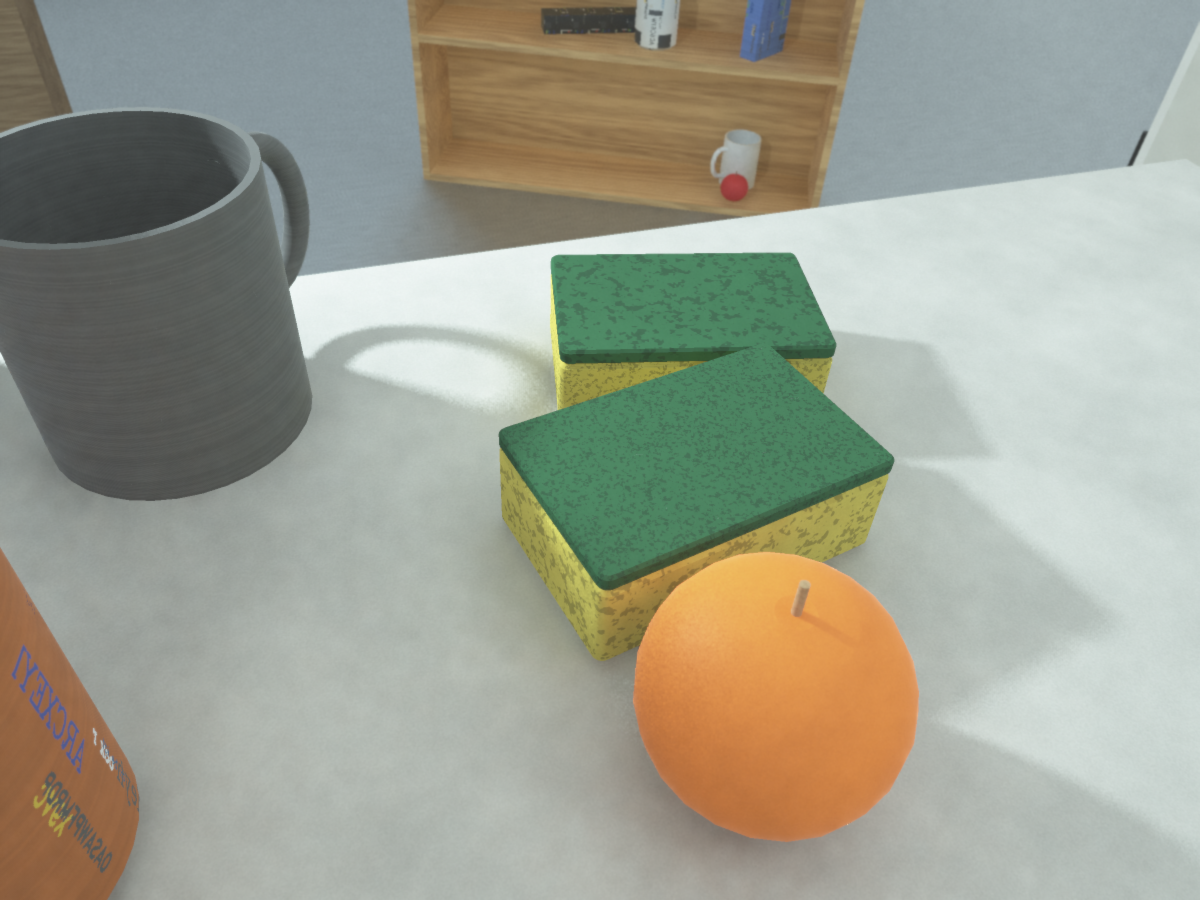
1. Is the sponge at pixel (677, 317) more distant from the camera than 29 inches?
A. Yes
B. No
B.
2. Tell me: the surface at (874, 722) or the mug at pixel (157, 311), which is nearer the camera?
A. the mug at pixel (157, 311)
B. the surface at (874, 722)
B.
3. Give me the depth of the surface at (579, 450).
A. 11.1 inches
B. 19.6 inches
A.
4. Range to the surface at (100, 274)?
A. 17.9 inches
B. 57.3 inches
C. 32.0 inches
D. 10.0 inches
D.
5. What's the camera's distance to the surface at (1081, 96)?
A. 103.4 inches
B. 221.1 inches
C. 472.9 inches
D. 48.3 inches
A.
6. What's the distance from my viewpoint to the surface at (129, 472)?
A. 5.9 inches
B. 49.3 inches
C. 24.3 inches
D. 11.9 inches
D.
